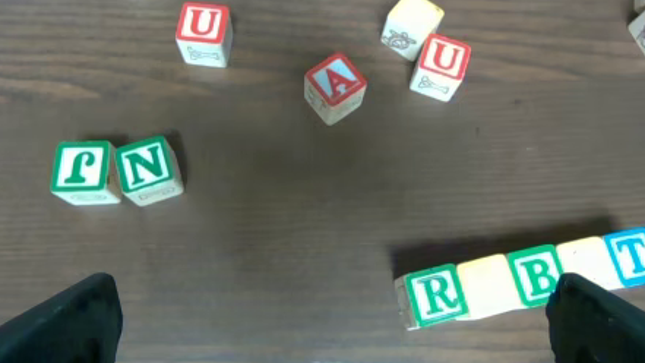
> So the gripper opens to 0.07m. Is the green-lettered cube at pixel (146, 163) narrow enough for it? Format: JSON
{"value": true}
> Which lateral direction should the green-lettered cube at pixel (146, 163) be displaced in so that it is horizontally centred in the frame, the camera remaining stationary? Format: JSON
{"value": "right"}
